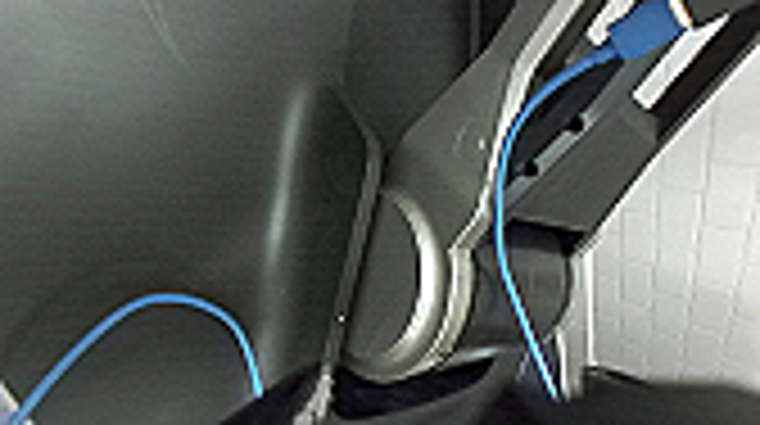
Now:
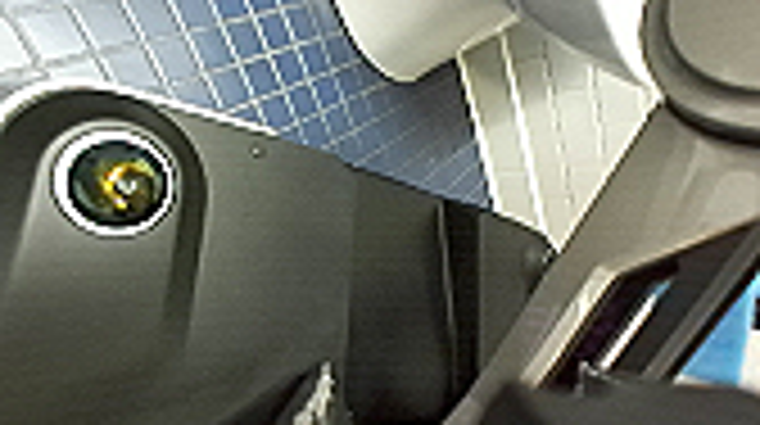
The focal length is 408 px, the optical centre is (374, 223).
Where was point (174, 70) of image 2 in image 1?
out of view
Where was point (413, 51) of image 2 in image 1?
out of view
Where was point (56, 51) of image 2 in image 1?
out of view
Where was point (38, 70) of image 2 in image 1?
out of view
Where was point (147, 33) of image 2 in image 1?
out of view
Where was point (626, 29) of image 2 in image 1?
out of view
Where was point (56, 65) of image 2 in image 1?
out of view
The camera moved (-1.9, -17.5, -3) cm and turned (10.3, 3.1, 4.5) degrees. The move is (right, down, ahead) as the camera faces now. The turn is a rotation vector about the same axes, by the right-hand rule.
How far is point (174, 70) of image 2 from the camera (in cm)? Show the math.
Same point in image 1: out of view, so can't triangulate
Depth ≈ 48.9 cm
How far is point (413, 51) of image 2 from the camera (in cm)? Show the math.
Same point in image 1: out of view, so can't triangulate
Depth ≈ 68.5 cm
